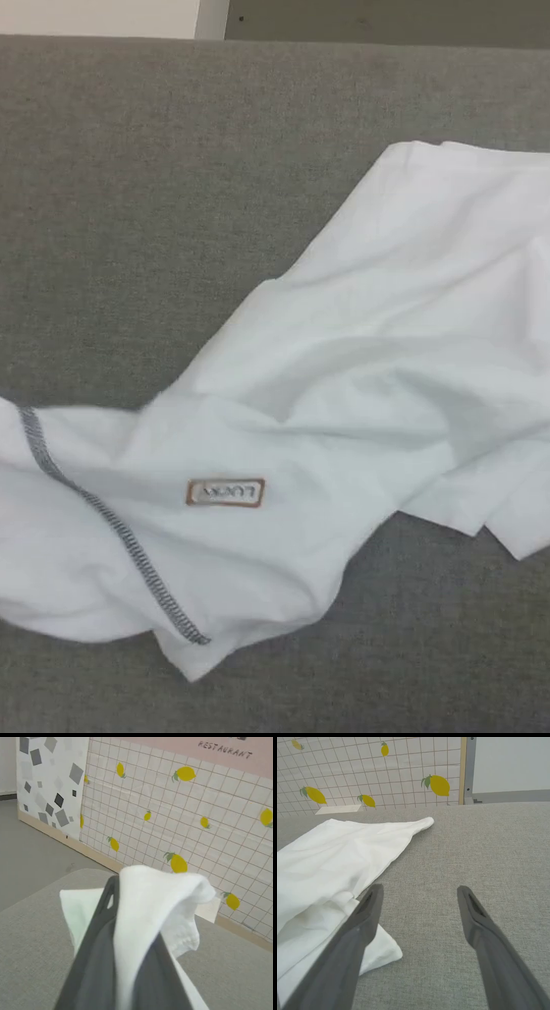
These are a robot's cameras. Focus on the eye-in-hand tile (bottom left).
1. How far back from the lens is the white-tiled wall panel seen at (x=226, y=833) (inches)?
around 31.4 inches
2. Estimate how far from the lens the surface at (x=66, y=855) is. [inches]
around 45.5 inches
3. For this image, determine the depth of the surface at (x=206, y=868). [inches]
around 34.7 inches
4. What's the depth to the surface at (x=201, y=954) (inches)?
around 13.3 inches
